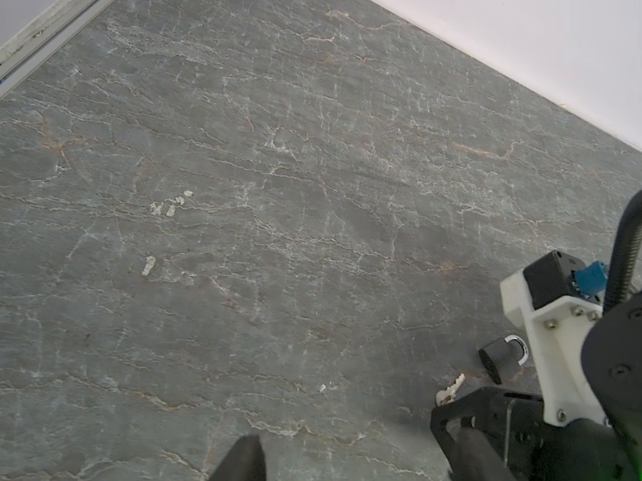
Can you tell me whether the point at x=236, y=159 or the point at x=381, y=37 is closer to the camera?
point at x=236, y=159
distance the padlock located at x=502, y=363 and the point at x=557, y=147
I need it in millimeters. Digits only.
351
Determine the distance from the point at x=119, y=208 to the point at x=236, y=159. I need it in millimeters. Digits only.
108
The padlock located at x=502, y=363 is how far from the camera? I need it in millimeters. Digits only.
336
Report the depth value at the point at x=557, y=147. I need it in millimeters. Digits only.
530
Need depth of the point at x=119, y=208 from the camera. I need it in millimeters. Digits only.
323
